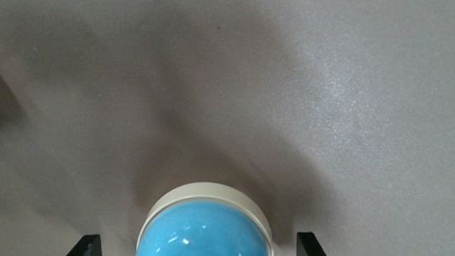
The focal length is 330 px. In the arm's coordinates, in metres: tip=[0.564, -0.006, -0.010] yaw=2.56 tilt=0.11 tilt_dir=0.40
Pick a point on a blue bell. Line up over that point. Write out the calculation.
Blue bell: pixel (201, 254)
Where the gripper would land: (199, 239)
Gap right in the image ≈ 0.006 m
Gap up in the image ≈ 0.018 m (measured in the arm's xy plane; from this camera angle, the point appears below the landing spot)
Image right, in the arm's axes = (cos(yaw), sin(yaw)) = (cos(2.56), sin(2.56)) = (-0.836, 0.549)
Image up, in the arm's axes = (-sin(yaw), cos(yaw)) = (-0.549, -0.836)
Move = gap right × image right + gap up × image up = 0.006 × (-0.836, 0.549) + 0.018 × (-0.549, -0.836) = (-0.015, -0.012) m
Goal = tip + move = (0.564, -0.006) + (-0.015, -0.012) = (0.549, -0.018) m
Length of the move = √((-0.015)² + (-0.012)²) = 0.019 m
Lined up before moving (within 0.02 m)? 0.019 < 0.02, so yes
